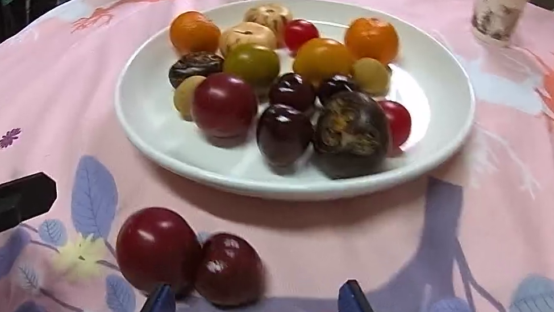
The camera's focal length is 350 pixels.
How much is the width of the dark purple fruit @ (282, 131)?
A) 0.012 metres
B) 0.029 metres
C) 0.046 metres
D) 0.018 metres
B)

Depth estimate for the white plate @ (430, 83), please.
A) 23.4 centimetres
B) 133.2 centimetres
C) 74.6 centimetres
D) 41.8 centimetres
A)

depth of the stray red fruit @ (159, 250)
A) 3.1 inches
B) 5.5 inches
B)

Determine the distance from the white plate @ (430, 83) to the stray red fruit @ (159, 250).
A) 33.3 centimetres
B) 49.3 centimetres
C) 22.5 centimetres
C)

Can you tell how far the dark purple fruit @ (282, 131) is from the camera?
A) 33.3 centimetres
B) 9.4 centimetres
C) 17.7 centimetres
C)

